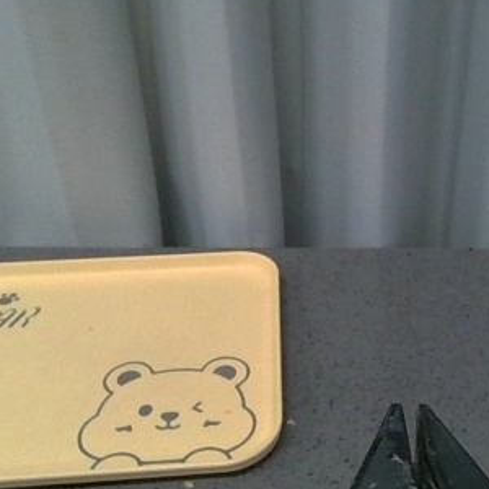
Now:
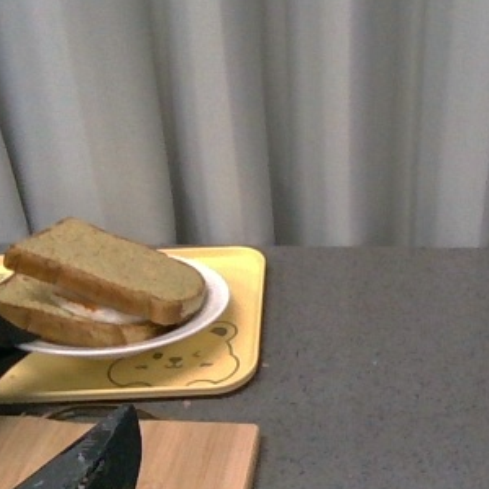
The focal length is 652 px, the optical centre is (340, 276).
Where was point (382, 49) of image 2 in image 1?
[427, 0]
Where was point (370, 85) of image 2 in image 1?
[411, 47]
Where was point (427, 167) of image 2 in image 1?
[477, 150]
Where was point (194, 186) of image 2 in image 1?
[187, 176]
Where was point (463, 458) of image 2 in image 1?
out of view
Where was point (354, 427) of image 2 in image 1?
out of view
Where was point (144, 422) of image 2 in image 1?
out of view
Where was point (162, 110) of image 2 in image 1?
[144, 79]
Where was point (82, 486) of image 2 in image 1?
on the gripper
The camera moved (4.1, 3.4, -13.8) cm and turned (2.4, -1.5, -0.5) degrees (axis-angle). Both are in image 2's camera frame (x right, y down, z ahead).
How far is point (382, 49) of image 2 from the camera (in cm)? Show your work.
Match in image 1: (427, 0)
Lens distortion: small
Corrected for the turn = (427, 0) rotated by (-2.4, 1.5, 0.5) degrees = (445, 32)
Shift in x = 445 - 382 = 63 px
Pixels from centre = 445 - 340 = 105 px
Depth = (focal length · move right - pixels from centre · move ahead) / shift = (652 · 4.1 - 105 · (-13.8)) / 63 = (2673.2 - (-1449)) / 63 = 4122.2 / 63 = 65.4 cm
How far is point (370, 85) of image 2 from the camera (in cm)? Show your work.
Match in image 1: (411, 47)
Lens distortion: small
Corrected for the turn = (411, 47) rotated by (-2.4, 1.5, 0.5) degrees = (429, 77)
Shift in x = 429 - 370 = 59 px
Pixels from centre = 429 - 340 = 89 px
Depth = (focal length · move right - pixels from centre · move ahead) / shift = (652 · 4.1 - 89 · (-13.8)) / 59 = (2673.2 - (-1228.2)) / 59 = 3901.4 / 59 = 66.1 cm
